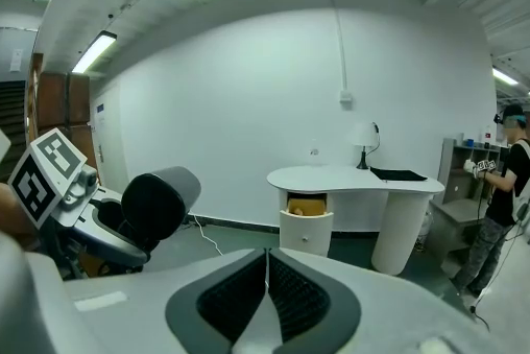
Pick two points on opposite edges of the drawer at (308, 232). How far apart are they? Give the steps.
True size ≈ 24.7 cm
Opposite edges: (279, 231), (329, 234)
Apparent size = √((329 − 279)² + (234 − 231)²) = 50 px
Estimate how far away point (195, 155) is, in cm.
161.5
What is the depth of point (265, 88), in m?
1.284
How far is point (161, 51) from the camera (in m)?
1.395
